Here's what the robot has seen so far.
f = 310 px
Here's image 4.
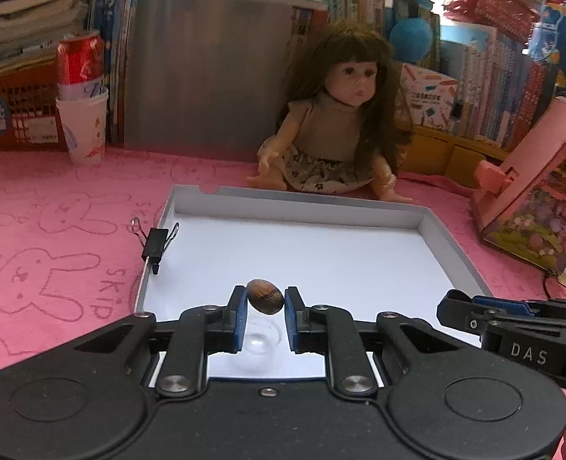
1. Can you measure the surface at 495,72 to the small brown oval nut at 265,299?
23.7 inches.
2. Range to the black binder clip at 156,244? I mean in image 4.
8.6 inches.
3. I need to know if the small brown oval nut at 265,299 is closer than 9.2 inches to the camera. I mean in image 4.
Yep.
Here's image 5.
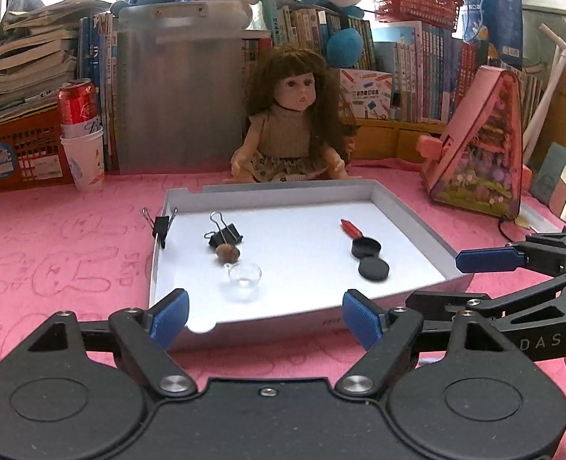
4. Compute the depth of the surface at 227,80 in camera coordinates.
19.0 inches.
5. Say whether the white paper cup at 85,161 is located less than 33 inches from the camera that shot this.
Yep.
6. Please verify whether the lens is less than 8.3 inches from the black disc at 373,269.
Nope.
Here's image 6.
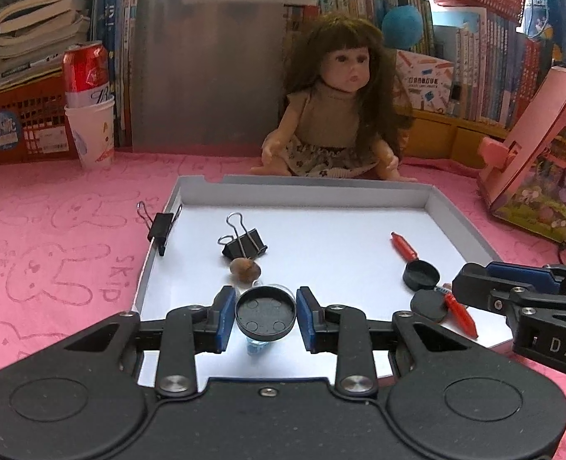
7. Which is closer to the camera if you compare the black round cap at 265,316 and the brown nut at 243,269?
The black round cap.
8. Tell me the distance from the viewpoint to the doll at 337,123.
15.2 inches.
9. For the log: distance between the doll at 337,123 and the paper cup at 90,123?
13.0 inches.
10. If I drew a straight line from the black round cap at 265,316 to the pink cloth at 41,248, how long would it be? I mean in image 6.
9.6 inches.
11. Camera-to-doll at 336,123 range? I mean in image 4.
14.7 inches.
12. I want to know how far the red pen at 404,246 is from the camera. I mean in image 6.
11.2 inches.
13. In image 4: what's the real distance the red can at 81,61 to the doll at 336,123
13.0 inches.
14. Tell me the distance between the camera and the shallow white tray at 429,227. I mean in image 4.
13.7 inches.
